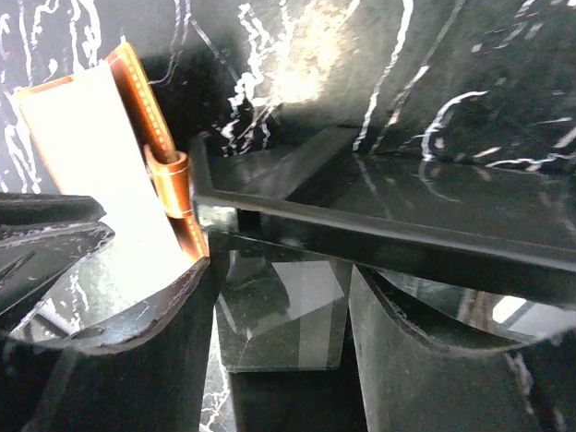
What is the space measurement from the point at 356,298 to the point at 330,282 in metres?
0.013

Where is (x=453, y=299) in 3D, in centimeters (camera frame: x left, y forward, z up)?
(-7.4, 16.0, -3.7)

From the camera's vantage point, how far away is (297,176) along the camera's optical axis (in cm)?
10.4

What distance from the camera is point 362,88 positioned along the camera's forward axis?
138 millimetres

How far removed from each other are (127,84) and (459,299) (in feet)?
0.531

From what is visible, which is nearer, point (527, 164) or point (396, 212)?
point (396, 212)

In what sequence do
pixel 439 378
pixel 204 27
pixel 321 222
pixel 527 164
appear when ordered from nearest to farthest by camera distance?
pixel 439 378 → pixel 321 222 → pixel 527 164 → pixel 204 27

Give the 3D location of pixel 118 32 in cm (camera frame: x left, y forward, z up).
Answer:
(8.2, 17.5, 8.9)

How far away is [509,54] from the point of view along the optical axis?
11.4cm

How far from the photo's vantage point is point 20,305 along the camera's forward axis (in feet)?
0.560

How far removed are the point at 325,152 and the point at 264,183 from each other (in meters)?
0.030

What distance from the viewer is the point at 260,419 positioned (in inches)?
5.84

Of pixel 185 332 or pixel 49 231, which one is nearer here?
pixel 185 332

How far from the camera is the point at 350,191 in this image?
108mm

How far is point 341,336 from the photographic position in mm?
155

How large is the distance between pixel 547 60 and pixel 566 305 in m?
0.084

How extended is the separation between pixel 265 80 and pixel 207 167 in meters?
0.060

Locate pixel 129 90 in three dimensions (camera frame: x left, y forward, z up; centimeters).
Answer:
(5.9, 13.4, 4.7)

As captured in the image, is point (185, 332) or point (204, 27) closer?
point (185, 332)

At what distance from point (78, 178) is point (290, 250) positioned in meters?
0.157

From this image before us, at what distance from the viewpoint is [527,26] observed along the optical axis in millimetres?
109

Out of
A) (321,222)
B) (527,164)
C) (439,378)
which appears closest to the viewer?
(439,378)

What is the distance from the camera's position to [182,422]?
0.096m
